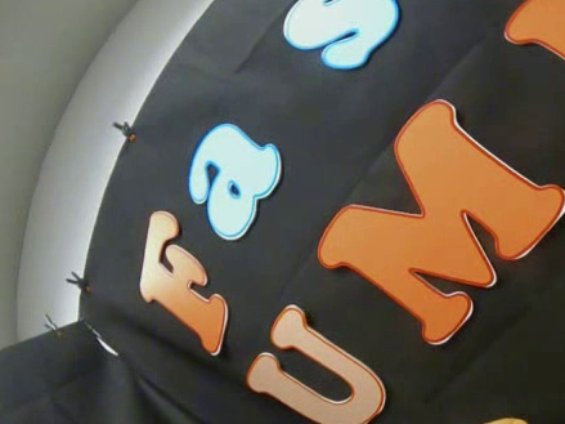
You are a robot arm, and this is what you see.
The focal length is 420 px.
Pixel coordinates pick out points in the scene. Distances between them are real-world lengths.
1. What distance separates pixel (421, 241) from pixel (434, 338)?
The distance is about 0.204m.
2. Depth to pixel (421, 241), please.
Estimated at 0.665m.
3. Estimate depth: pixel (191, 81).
0.955m.
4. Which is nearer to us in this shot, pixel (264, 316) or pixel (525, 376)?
Pixel (525, 376) is in front.
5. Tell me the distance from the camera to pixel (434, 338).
About 0.671m from the camera.
